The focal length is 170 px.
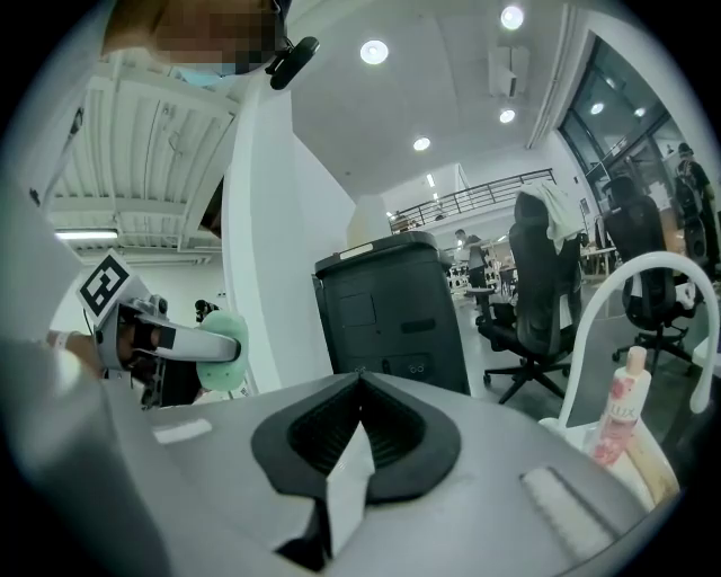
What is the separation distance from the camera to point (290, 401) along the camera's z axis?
0.213ft

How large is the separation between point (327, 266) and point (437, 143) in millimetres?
5978

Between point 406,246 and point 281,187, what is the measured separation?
21.88 inches

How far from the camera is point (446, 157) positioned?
4503 millimetres

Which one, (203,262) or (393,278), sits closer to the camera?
(393,278)

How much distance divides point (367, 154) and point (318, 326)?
566.2 centimetres

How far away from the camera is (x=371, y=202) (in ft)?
5.670

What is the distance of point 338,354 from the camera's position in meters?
0.709

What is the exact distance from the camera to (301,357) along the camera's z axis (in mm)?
548

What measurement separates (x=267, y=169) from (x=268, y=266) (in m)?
0.413

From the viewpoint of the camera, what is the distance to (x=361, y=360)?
658 millimetres

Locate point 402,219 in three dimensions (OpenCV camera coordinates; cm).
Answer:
(152.4, -250.9, 584.6)

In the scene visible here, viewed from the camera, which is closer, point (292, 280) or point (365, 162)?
point (292, 280)

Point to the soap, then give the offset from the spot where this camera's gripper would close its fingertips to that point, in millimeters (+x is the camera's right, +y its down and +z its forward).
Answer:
(227, 375), offset (-118, 29, 17)

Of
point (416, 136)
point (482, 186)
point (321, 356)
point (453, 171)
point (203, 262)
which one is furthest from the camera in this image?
point (453, 171)

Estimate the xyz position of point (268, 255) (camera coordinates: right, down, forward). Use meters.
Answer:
(-0.306, -0.109, 0.520)

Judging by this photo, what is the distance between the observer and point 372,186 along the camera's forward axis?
19.302 ft

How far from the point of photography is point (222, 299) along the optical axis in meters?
3.208
